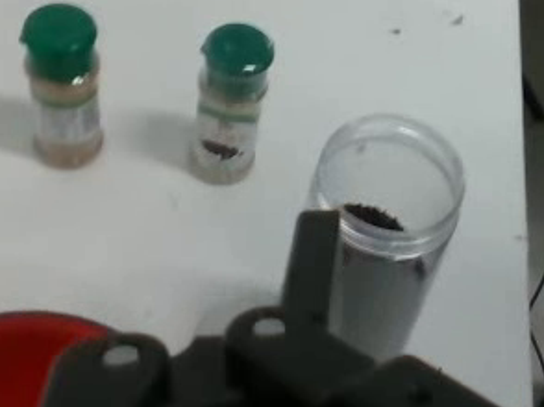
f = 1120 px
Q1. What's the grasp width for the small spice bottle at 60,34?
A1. About 1.3 in.

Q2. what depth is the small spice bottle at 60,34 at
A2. About 22.5 in.

